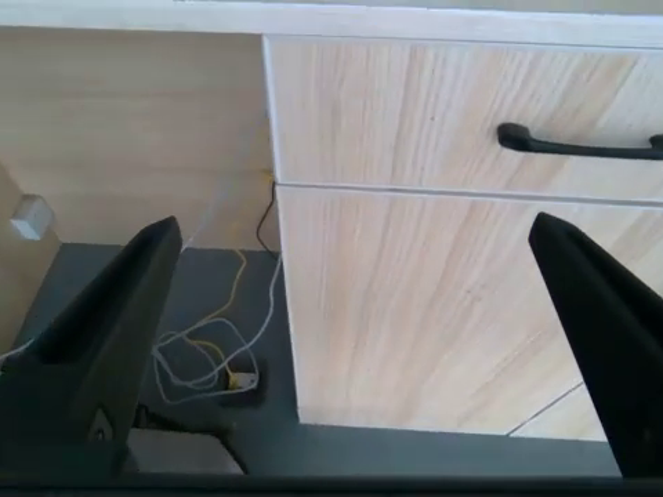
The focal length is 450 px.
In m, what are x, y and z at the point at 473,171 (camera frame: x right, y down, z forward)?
(0.114, -0.062, 0.369)

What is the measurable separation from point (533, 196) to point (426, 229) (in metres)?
0.101

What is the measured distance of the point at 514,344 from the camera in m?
0.659

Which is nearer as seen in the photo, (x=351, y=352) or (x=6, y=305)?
(x=351, y=352)

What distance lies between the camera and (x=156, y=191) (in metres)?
1.108

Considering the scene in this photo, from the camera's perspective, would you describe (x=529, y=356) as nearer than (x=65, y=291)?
Yes

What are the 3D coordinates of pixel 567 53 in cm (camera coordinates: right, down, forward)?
(14.3, -11.9, 27.6)

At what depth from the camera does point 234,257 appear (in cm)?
126.0

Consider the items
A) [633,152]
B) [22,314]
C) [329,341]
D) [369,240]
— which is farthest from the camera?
[22,314]

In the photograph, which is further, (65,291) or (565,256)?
(65,291)

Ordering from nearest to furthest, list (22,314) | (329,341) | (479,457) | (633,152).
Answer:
(633,152)
(329,341)
(479,457)
(22,314)

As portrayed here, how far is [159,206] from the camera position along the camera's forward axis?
1155 millimetres

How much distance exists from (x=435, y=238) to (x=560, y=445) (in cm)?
80.3

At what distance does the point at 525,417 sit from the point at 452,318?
47.7 centimetres

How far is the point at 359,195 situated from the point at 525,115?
0.475 feet

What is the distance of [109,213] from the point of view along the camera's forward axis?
46.70 inches

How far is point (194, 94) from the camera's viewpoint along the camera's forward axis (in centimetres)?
87.0

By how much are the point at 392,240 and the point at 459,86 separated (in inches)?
7.68

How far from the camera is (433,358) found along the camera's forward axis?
2.283 feet

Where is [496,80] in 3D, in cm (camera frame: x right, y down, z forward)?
(10.6, -10.9, 29.3)

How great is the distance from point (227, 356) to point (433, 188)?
0.876 m

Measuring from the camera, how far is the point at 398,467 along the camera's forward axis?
97.9 cm

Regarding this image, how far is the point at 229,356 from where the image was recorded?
108.7 cm
